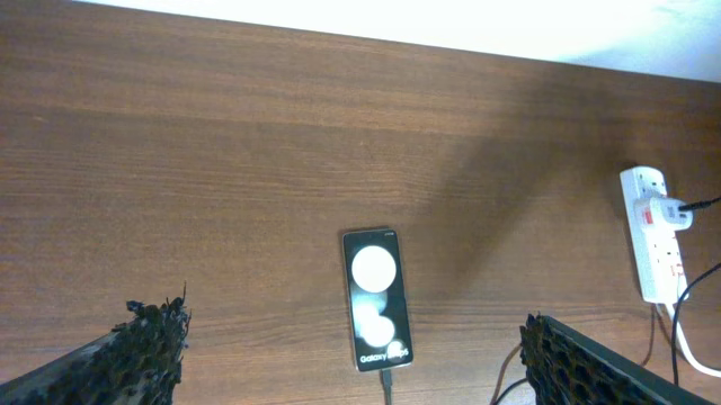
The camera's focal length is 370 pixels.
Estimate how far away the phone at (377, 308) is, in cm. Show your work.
Physical size ≈ 16.6 cm
Edge pixels: (368, 230), (385, 368)
Apparent size = √((385 - 368)² + (368 - 230)²) = 139 px
Depth = focal length · physical size / apparent size = 370 · 16.6 / 139 = 44.2 cm
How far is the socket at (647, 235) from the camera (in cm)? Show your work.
Physical size ≈ 5.9 cm
Edge pixels: (632, 239), (672, 231)
Apparent size = √((672 - 632)² + (239 - 231)²) = 41 px
Depth = focal length · physical size / apparent size = 370 · 5.9 / 41 = 53.2 cm
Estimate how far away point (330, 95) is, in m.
0.51
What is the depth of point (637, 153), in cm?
61.2
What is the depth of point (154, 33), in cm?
47.1
